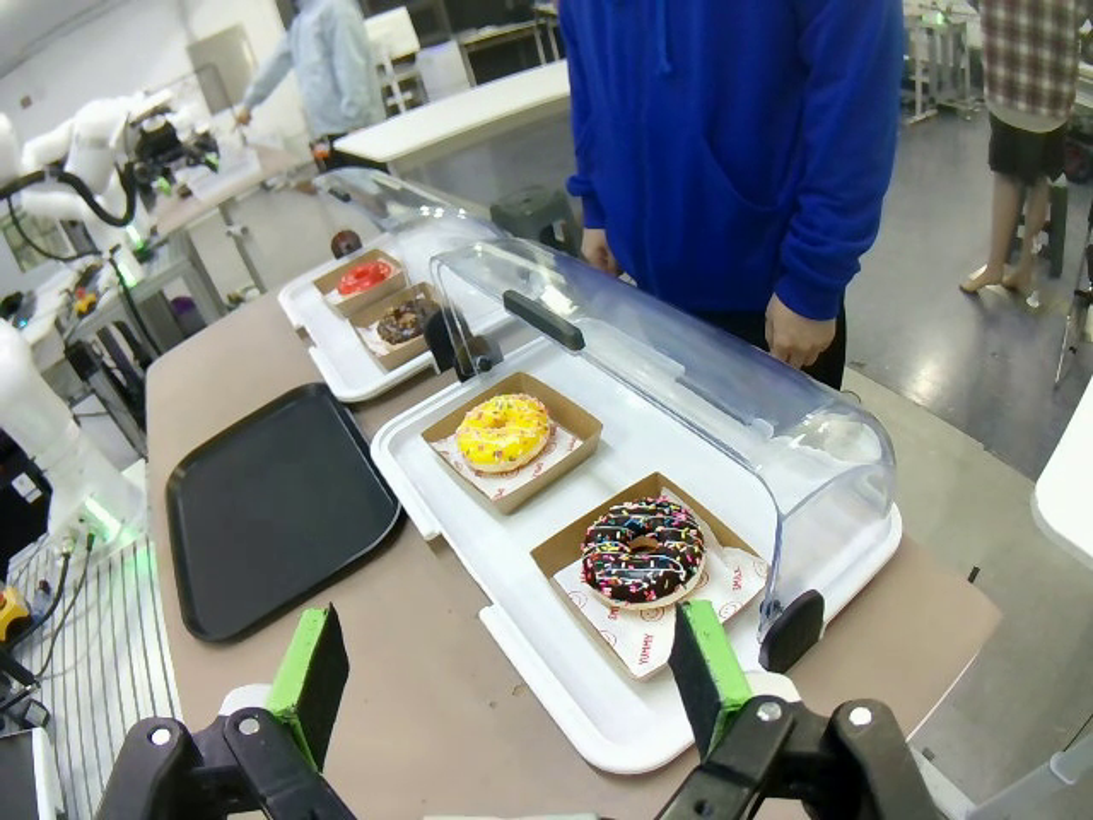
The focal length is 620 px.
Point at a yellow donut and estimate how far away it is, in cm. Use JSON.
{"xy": [502, 434], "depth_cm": 58.1}
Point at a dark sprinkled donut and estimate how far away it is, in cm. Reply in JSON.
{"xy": [642, 550], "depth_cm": 44.6}
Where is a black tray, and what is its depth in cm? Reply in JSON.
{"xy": [279, 503], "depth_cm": 64.0}
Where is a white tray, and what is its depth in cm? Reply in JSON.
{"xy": [627, 726], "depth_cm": 38.1}
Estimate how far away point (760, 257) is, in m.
0.675
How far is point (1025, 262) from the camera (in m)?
1.744
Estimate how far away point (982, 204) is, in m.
2.393
